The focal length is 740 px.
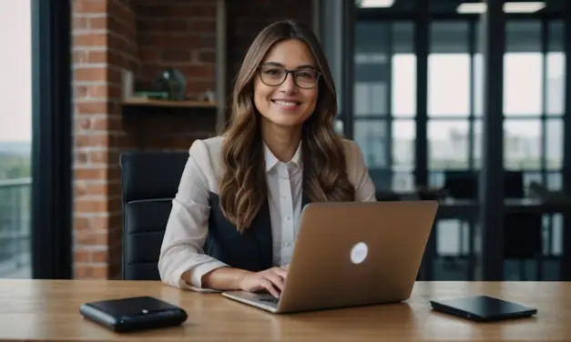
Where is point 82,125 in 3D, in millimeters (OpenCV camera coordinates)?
(-927, -210, 3387)

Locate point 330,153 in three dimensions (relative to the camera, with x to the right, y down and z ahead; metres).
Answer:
(0.12, -0.05, 2.03)

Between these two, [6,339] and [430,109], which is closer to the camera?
[6,339]

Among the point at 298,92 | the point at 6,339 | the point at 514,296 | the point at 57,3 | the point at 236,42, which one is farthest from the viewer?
the point at 236,42

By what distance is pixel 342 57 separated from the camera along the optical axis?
3.76m

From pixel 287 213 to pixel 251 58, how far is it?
42 centimetres

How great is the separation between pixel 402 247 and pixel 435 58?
2.49 m

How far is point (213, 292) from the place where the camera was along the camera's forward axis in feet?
5.31

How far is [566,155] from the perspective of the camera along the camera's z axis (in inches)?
147

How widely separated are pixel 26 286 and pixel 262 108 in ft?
2.40

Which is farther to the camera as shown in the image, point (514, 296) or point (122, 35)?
point (122, 35)

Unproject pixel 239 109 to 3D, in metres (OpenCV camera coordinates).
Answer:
(-0.12, -0.17, 2.02)

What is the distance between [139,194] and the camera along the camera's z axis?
2057mm

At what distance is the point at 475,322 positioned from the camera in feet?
4.45

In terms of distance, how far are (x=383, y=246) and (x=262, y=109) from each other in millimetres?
663

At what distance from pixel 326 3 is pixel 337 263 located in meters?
2.90

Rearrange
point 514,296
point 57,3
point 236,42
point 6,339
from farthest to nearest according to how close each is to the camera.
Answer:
point 236,42, point 57,3, point 514,296, point 6,339

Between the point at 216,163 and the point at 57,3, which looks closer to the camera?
the point at 216,163

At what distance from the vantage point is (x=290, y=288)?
1.37 meters

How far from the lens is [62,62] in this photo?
3.34 meters

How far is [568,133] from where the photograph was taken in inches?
146

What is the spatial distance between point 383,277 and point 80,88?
7.50ft

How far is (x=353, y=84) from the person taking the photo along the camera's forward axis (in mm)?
3795
